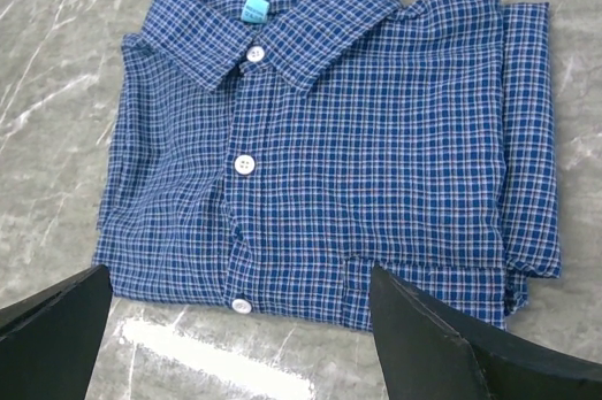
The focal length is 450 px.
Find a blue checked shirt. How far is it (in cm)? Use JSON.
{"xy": [378, 132], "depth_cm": 27.7}
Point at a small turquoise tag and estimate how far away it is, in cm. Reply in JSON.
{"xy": [256, 9], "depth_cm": 31.1}
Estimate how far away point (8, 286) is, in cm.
40.6
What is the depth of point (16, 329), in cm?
9.3
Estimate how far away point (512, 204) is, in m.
0.25
